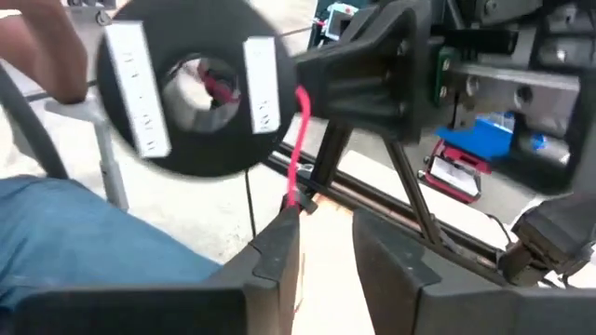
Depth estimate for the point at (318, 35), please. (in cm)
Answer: 224.2 cm
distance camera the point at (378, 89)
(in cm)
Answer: 13.5 cm
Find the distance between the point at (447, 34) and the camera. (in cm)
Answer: 12.2 cm
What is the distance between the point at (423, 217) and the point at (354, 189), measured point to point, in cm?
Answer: 13.7 cm
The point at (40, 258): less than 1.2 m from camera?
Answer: yes
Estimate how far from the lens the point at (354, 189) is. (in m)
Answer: 0.583 m
